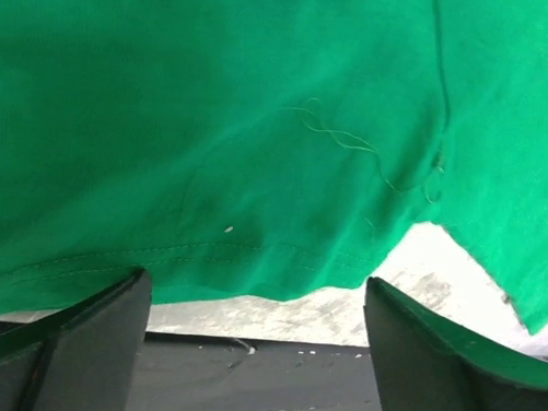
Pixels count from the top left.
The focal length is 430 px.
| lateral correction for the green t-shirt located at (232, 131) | left 0.006 m |
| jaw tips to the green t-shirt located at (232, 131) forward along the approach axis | 0.018 m |
